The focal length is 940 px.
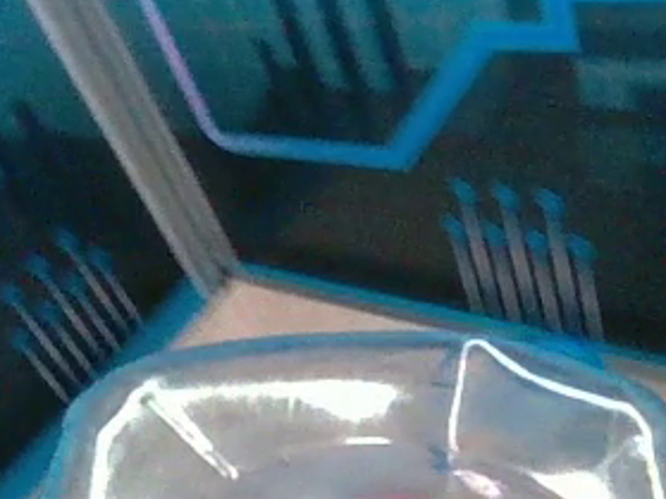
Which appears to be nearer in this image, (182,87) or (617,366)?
(617,366)

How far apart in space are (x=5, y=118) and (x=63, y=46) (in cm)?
8.3

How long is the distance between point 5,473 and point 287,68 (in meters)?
0.451

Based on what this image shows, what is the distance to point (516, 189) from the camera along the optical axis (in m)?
0.688

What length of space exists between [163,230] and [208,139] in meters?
0.124

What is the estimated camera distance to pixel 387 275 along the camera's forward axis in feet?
2.785

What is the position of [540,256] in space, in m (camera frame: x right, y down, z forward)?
(0.158, 0.007, 0.716)

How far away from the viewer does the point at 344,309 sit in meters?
0.866

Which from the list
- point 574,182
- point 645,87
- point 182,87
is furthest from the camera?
point 182,87

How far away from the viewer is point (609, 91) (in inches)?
23.21

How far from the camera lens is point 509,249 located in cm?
73.2

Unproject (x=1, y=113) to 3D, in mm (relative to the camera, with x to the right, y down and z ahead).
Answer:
(-281, -113, 808)

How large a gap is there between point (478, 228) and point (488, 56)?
0.512 ft

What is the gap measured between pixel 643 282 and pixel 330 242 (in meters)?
0.302

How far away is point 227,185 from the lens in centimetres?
91.3

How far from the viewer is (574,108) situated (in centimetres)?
61.3

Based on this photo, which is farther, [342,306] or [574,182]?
[342,306]

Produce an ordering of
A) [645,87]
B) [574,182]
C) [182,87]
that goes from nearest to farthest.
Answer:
[645,87]
[574,182]
[182,87]

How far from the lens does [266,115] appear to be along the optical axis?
807mm

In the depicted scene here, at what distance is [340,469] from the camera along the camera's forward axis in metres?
0.084

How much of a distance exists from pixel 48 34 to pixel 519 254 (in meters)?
0.446

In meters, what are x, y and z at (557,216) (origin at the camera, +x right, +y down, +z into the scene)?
(0.162, -0.023, 0.681)
